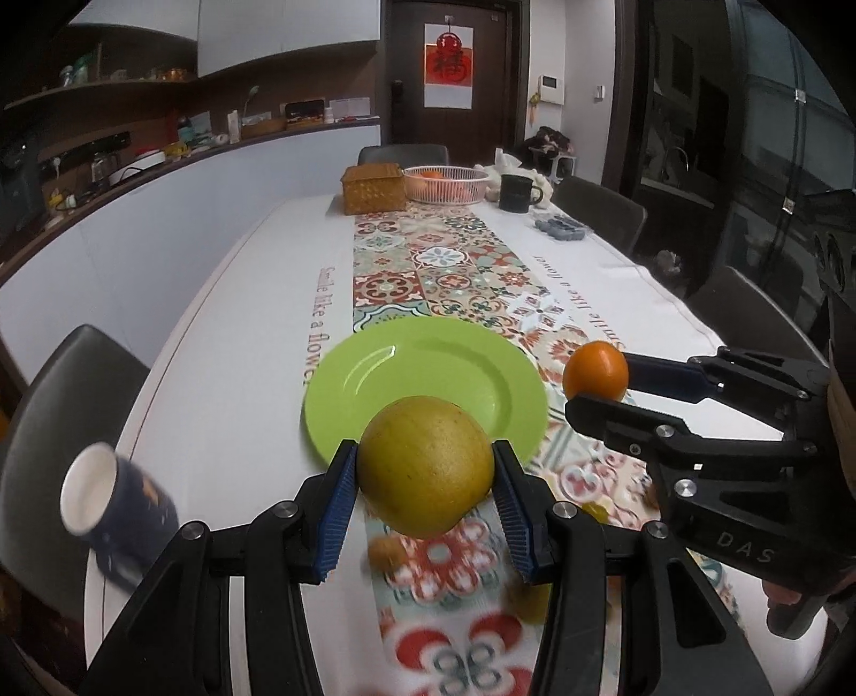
Prompt: Would nudging the small orange at pixel column 595, row 368 rightward in the camera's view give it more room from the yellow-green fruit at pixel column 423, row 455?
Response: yes

Prompt: If the small orange at pixel column 595, row 368 were packed so it is in the same image column as the yellow-green fruit at pixel column 423, row 455, would that mean pushing it left?
Response: yes

